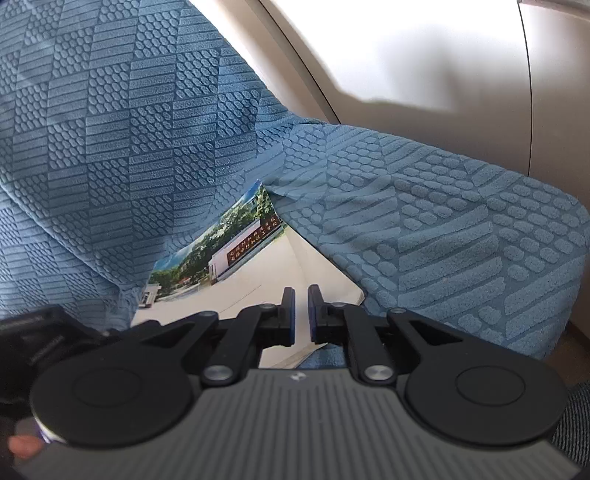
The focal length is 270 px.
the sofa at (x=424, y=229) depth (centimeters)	16.0
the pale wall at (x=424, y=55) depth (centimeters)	21.1
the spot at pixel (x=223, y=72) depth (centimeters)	29.5
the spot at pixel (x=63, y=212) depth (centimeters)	26.2
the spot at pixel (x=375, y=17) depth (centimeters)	21.2
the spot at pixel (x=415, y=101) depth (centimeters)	28.3
